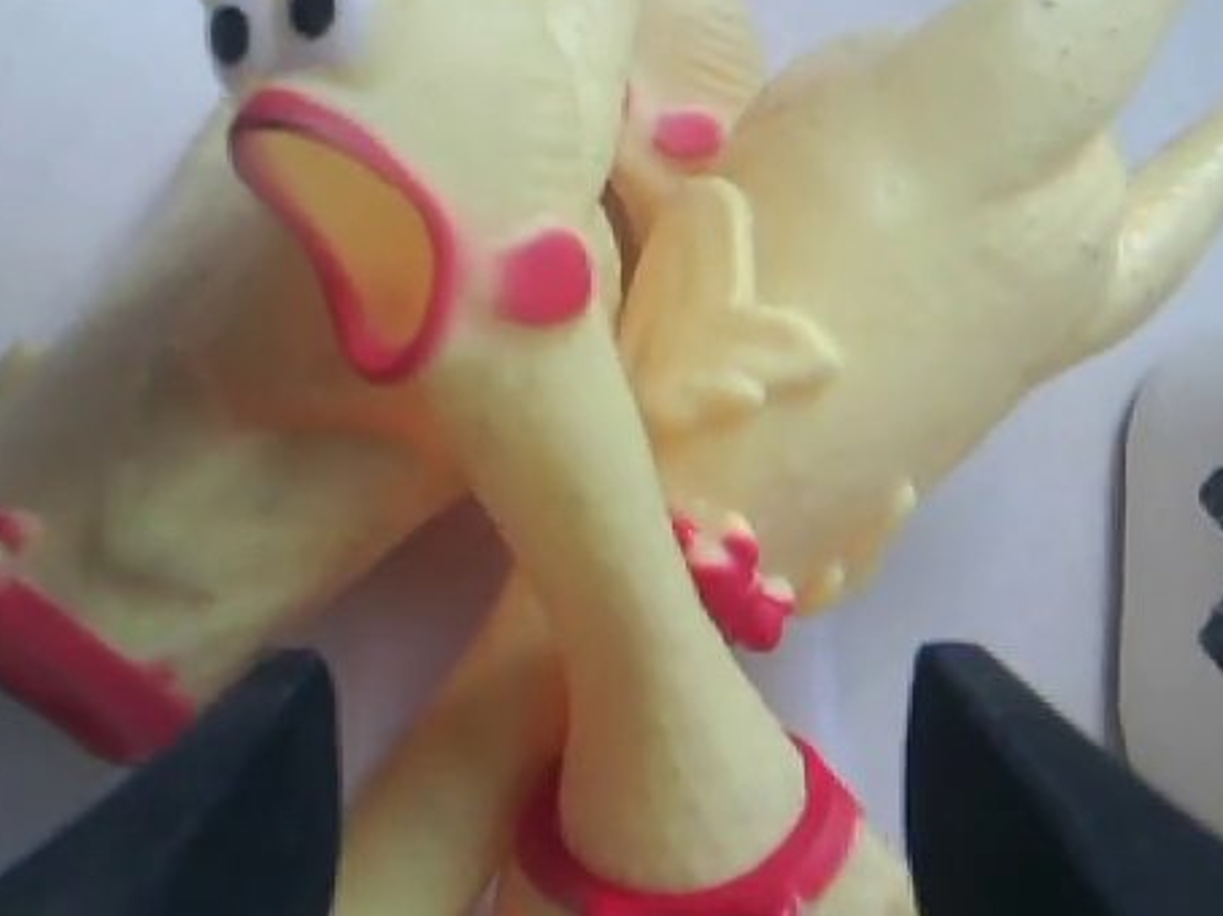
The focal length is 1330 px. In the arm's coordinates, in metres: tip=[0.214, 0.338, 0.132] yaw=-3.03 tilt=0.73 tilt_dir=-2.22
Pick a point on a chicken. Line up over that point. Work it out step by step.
Chicken: at (171, 482)
Spot straight below the gripper: (170, 651)
Error right in the picture ≈ -0.022 m
Error up in the picture ≈ 0.027 m
Picture right, in the arm's axes = (cos(yaw), sin(yaw)) = (cos(-3.03), sin(-3.03)) = (-0.994, -0.111)
Picture up, in the arm's axes = (-sin(yaw), cos(yaw)) = (0.111, -0.994)
Move = error right × picture right + error up × picture up = -0.022 × (-0.994, -0.111) + 0.027 × (0.111, -0.994) = (0.025, -0.024) m
Target = tip + move = (0.214, 0.338) + (0.025, -0.024) = (0.239, 0.314) m
Length of the move = √(0.025² + (-0.024)²) = 0.035 m
Lined up already (within 0.02 m)? 0.035 ≥ 0.02, so no
